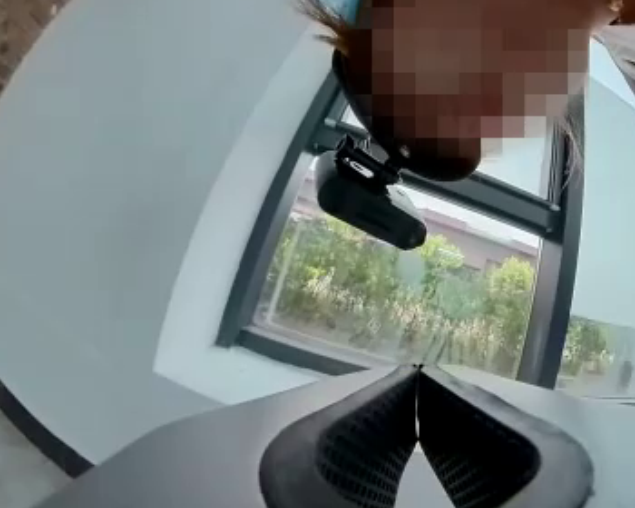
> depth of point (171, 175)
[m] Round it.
0.53 m
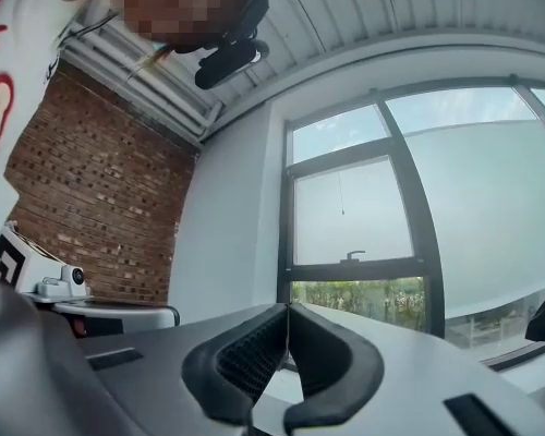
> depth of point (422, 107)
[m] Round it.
0.95 m
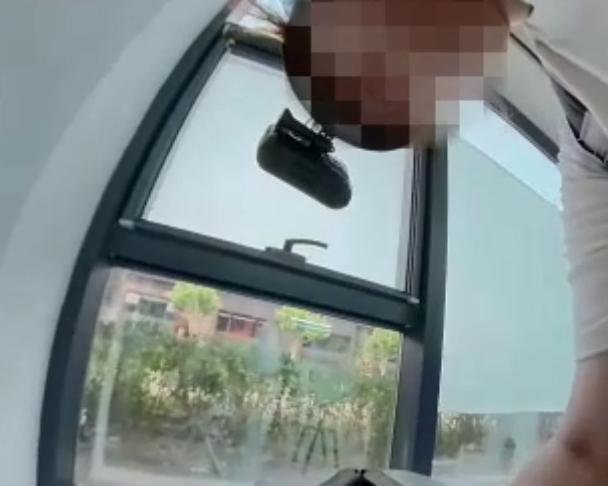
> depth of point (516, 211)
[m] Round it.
1.37 m
